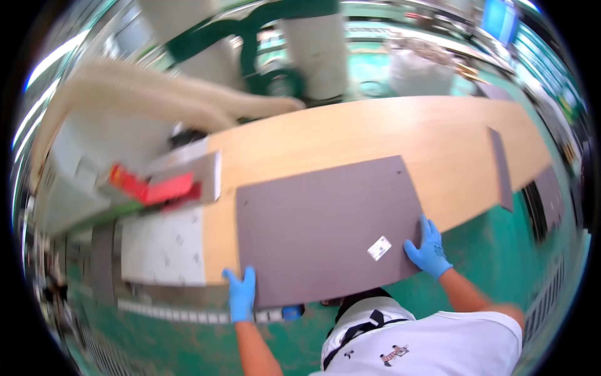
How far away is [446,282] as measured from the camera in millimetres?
314

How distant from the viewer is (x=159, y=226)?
579mm

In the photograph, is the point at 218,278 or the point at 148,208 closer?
the point at 218,278

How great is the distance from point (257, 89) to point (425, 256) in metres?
1.696

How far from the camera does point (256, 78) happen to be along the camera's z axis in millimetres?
1488

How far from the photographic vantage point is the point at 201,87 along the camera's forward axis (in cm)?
70.9

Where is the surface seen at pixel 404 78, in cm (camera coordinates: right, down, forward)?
(120.4, -128.0, 180.4)

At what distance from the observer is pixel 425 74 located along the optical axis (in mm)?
1597

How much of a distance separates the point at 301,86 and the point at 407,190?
156.1 cm

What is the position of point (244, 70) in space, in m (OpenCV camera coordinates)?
(-0.516, -0.989, 1.388)

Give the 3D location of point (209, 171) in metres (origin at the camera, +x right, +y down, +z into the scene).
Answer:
(-0.356, -0.053, 0.659)

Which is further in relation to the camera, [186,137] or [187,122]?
[186,137]

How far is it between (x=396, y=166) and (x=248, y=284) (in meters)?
0.560

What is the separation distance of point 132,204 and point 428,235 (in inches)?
43.87

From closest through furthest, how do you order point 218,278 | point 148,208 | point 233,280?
point 233,280, point 218,278, point 148,208

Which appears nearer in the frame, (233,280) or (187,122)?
(233,280)

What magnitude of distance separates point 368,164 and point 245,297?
0.523 m

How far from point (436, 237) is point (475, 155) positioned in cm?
44.2

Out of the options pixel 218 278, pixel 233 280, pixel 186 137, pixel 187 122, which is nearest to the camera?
pixel 233 280

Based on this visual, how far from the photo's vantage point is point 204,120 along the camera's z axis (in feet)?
2.664

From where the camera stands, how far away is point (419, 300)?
107.0 centimetres

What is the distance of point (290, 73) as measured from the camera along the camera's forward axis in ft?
5.165

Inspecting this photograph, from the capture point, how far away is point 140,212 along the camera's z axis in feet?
1.970
